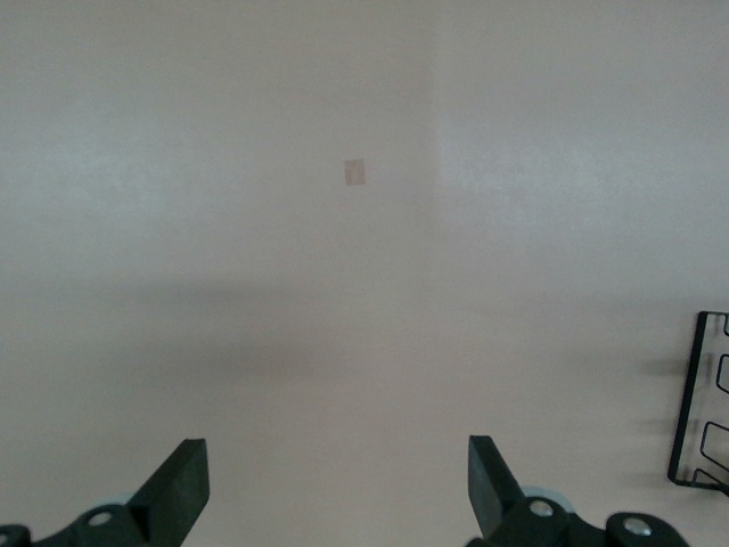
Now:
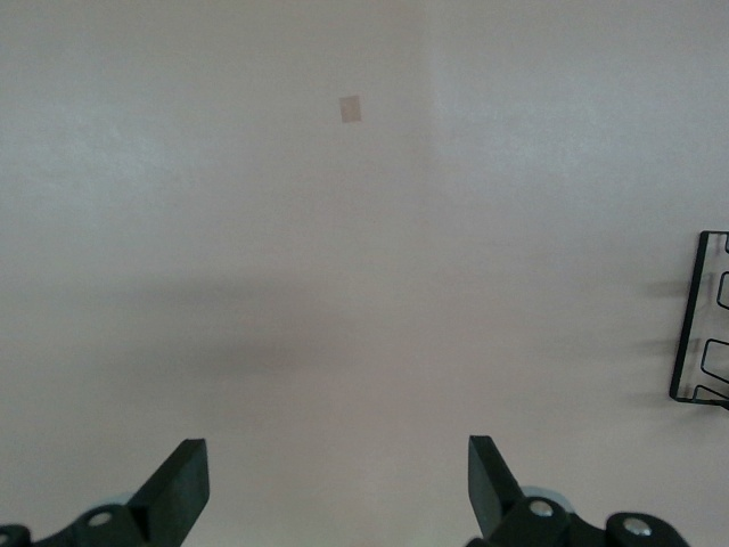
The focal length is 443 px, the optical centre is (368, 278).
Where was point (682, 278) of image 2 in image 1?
[681, 357]
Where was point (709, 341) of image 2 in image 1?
[708, 423]
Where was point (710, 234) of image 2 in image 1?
[708, 314]
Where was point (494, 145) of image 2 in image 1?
[497, 215]
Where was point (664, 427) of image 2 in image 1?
[661, 510]
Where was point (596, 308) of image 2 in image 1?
[594, 383]
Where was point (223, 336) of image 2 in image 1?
[211, 392]
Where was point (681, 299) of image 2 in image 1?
[680, 378]
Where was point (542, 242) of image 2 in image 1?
[542, 313]
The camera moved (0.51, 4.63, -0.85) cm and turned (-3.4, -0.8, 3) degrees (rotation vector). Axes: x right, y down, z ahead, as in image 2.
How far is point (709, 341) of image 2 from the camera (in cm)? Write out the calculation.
Same point in image 1: (708, 423)
Lens distortion: small
Corrected for the turn = (708, 423) rotated by (3.4, 0.8, -3) degrees = (719, 378)
Shift in y = 378 - 341 = 37 px
Pixels from centre = 378 - 278 = 100 px
Depth = (focal length × move down - pixels from centre × move ahead) / shift = (443 × 4.63 - 100 × (-0.85)) / 37 = (2051.09 - (-85)) / 37 = 2136.09 / 37 = 57.7 cm
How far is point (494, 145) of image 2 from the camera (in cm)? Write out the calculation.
Same point in image 1: (497, 215)
Lens distortion: small
Corrected for the turn = (497, 215) rotated by (3.4, 0.8, -3) degrees = (501, 181)
Shift in y = 181 - 145 = 36 px
Pixels from centre = 181 - 278 = -97 px
Depth = (focal length × move down - pixels from centre × move ahead) / shift = (443 × 4.63 - (-97) × (-0.85)) / 36 = (2051.09 - 82.45) / 36 = 1968.64 / 36 = 54.7 cm
